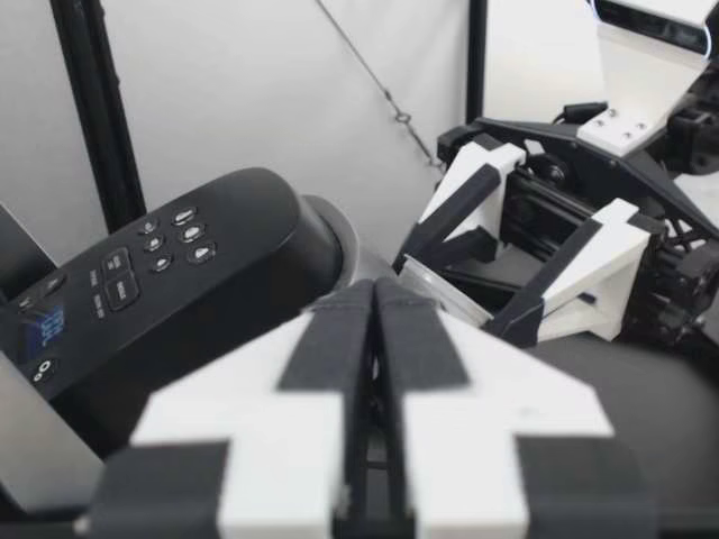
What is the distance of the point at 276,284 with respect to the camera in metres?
0.219

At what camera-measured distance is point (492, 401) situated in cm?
6.8

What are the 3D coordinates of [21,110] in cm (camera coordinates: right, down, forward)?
(-19.6, -8.5, 39.1)

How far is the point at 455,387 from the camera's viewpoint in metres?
0.071

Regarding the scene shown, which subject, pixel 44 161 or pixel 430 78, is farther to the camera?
pixel 430 78

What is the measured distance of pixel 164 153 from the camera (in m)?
0.489

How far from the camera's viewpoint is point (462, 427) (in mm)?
63

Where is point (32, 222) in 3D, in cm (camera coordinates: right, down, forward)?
(-20.3, -2.5, 41.5)

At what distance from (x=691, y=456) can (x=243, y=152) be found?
1.442 feet

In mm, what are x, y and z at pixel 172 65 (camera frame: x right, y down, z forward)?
(-139, -133, 476)

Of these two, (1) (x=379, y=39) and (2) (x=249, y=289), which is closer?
(2) (x=249, y=289)

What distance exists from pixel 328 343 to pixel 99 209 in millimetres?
407

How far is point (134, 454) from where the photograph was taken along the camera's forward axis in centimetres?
6.0

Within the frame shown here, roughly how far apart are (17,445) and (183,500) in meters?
0.152

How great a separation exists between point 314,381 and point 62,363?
0.555ft

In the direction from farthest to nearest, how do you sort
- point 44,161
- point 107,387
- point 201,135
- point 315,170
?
point 315,170
point 201,135
point 44,161
point 107,387

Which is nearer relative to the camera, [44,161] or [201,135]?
[44,161]

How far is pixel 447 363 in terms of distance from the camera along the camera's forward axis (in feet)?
0.255

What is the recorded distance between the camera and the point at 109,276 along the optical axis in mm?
242

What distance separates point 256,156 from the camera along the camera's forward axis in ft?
1.864

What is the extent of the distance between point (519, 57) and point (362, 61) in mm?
268

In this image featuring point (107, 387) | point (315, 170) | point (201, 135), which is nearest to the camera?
point (107, 387)

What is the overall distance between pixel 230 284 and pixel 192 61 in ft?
1.061
